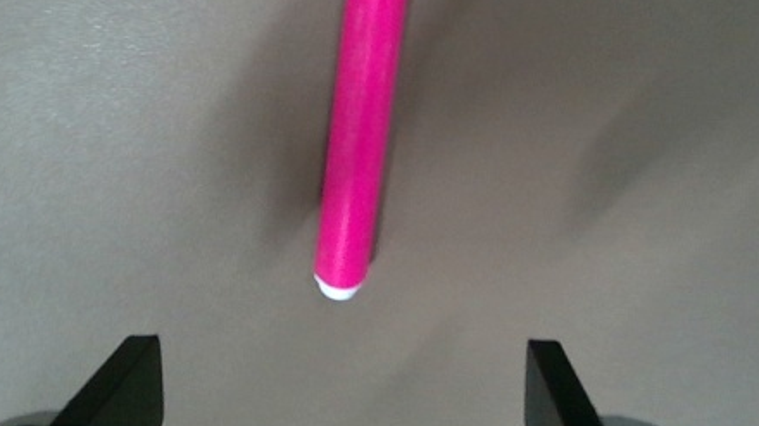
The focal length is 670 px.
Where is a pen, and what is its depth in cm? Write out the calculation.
Location: (364, 116)
Edge pixels: (338, 50), (398, 58)
Size in pixels = sqrt((398 - 338)^2 + (58 - 50)^2) = 61 px
Actual size: about 1.6 cm
Depth = focal length * actual size / size in pixels = 670 * 1.6 / 61 = 17.6 cm
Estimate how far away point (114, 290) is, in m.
0.202
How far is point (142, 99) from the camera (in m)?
0.183
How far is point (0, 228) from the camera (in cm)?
19.3
